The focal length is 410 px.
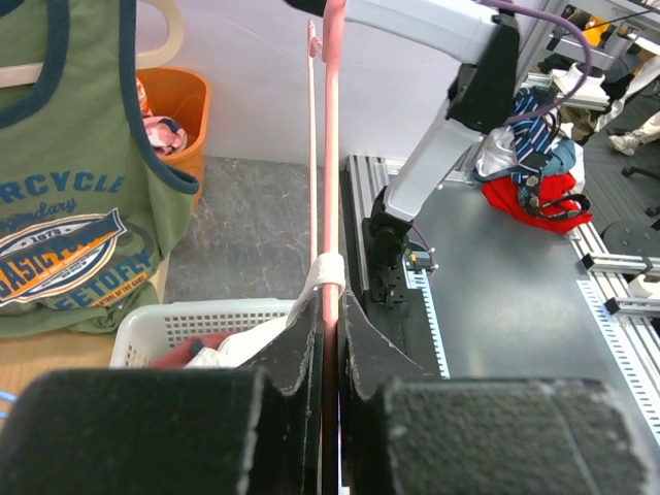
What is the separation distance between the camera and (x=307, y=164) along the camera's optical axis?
0.955m

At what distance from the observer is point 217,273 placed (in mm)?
708

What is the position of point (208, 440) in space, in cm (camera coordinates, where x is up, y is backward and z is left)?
(-1.5, -3.1, 1.0)

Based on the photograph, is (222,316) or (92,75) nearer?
(92,75)

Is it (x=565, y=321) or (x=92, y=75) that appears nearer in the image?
(x=92, y=75)

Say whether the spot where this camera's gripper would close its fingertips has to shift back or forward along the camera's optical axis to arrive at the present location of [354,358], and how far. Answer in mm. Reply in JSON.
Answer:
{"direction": "back", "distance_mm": 65}

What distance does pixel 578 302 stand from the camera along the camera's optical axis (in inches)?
31.93

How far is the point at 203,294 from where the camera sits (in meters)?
0.679

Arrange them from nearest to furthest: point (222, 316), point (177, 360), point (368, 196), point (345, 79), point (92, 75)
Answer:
1. point (92, 75)
2. point (177, 360)
3. point (222, 316)
4. point (345, 79)
5. point (368, 196)

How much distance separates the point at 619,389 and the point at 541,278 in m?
0.237

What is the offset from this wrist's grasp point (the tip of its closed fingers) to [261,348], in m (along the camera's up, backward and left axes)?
(-0.110, -0.374, 0.095)

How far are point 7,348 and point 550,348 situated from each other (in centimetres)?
87.1

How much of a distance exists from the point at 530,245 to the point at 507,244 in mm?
56

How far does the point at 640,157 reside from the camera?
109.72 inches

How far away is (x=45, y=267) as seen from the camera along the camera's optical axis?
53.2cm

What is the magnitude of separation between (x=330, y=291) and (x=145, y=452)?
0.098 m

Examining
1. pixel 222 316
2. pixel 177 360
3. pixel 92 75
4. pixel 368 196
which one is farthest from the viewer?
pixel 368 196

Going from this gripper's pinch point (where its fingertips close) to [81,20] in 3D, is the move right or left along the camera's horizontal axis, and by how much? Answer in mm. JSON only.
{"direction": "left", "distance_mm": 231}

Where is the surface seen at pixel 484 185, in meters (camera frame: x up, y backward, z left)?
(0.155, -0.982, -0.361)

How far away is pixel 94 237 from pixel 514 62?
579 mm

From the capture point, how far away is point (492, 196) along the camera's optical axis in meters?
0.951

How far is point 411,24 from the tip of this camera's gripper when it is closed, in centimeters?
39.3

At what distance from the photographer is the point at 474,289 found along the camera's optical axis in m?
0.785

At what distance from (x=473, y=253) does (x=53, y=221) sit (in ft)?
2.393

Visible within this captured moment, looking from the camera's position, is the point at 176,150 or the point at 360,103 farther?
the point at 360,103

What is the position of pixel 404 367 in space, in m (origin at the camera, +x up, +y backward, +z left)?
(-0.023, -0.079, -0.013)

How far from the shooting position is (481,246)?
33.86 inches
